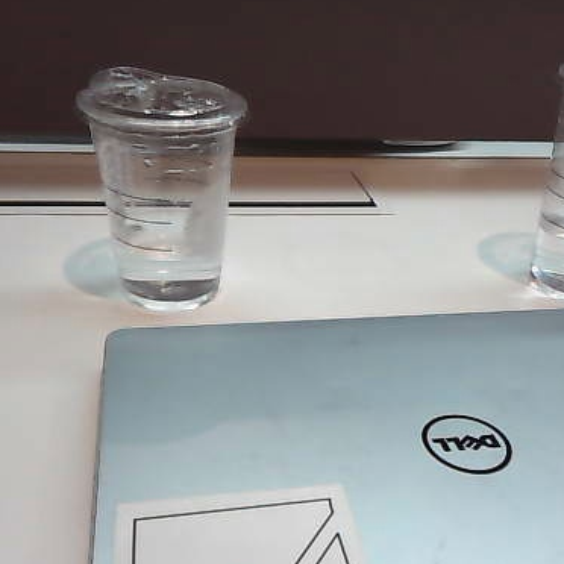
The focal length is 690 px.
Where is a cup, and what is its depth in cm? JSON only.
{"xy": [162, 129], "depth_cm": 36.5}
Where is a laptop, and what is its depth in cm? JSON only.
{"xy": [557, 484], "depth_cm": 29.6}
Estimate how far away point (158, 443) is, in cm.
30.1
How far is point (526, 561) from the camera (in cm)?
25.9
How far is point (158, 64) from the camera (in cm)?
63.6
